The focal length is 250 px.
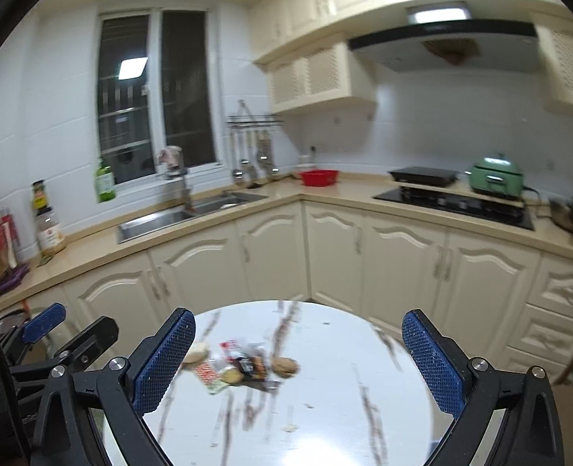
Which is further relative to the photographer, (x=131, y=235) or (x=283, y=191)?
(x=283, y=191)

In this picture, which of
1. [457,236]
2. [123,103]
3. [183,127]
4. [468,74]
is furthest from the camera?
[183,127]

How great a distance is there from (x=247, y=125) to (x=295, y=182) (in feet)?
1.81

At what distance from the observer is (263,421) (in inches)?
11.32

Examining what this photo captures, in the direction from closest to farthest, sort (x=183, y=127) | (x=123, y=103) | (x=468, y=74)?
(x=468, y=74)
(x=123, y=103)
(x=183, y=127)

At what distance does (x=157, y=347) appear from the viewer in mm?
77

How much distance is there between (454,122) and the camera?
1.05m

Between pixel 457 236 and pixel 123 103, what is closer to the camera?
pixel 457 236

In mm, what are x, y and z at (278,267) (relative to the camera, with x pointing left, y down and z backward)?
(46, 191, -1359)

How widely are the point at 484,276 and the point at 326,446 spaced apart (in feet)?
2.81

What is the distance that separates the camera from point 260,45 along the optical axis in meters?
1.45

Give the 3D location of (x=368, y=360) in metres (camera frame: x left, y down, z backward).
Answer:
(-0.143, 0.223, -0.377)

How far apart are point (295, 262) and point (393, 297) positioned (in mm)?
596

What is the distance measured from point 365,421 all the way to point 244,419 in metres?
0.18

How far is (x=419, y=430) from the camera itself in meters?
0.22

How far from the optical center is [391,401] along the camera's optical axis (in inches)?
11.23

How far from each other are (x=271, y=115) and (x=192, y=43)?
0.87 meters

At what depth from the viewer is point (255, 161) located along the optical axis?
1768 millimetres

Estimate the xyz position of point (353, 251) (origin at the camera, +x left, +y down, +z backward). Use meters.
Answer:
(-0.333, 0.092, -1.206)

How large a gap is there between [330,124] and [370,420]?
6.015ft

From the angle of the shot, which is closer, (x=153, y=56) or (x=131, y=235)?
(x=131, y=235)

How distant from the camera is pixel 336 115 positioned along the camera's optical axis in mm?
1655

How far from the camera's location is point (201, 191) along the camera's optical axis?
5.130 ft
